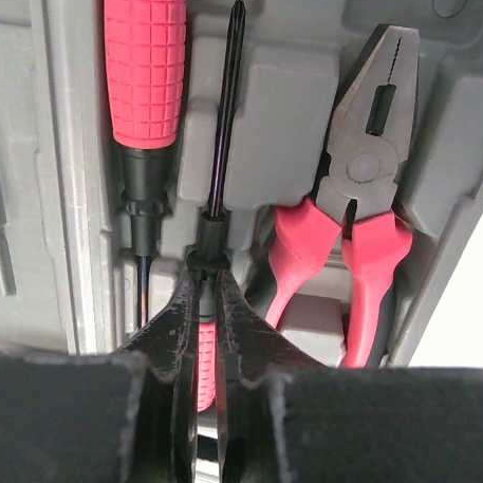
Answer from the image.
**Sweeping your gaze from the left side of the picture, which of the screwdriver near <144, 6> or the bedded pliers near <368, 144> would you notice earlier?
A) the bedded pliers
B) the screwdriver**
B

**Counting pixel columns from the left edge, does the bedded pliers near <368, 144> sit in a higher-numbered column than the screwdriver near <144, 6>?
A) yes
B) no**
A

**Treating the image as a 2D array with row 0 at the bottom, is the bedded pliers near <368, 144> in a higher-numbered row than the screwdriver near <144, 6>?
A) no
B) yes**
A

